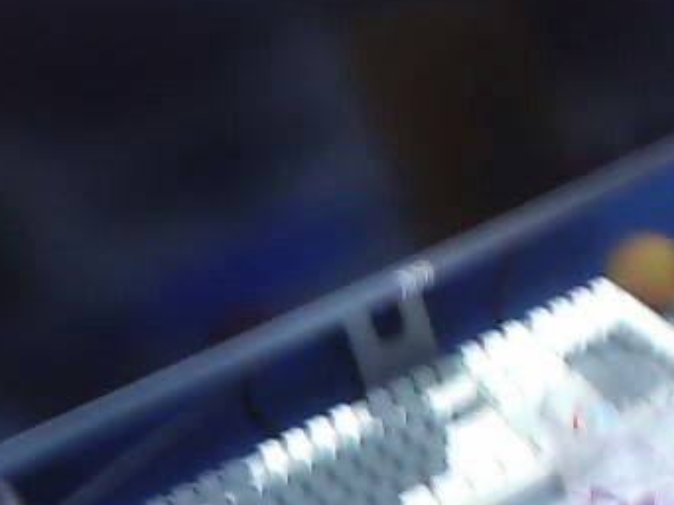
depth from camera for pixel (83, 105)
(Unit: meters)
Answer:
0.463 meters
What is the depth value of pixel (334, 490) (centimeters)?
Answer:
60.4 centimeters
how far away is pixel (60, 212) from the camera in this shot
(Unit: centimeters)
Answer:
47.6 centimeters
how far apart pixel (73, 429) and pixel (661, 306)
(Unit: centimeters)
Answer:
45.4 centimeters
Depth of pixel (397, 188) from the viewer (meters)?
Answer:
0.537 meters
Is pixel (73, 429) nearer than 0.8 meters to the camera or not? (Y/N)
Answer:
Y
